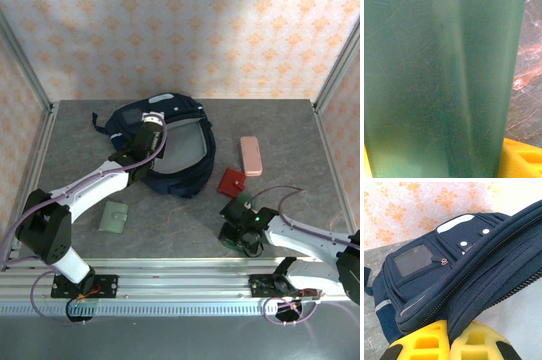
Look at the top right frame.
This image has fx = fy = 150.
Operator: How much should the hand move in the plane at right angles to the fingers to point right at the slim dark green rectangle located at (431, 89)?
Robot: Just 0.1 centimetres to the left and 4.3 centimetres up.
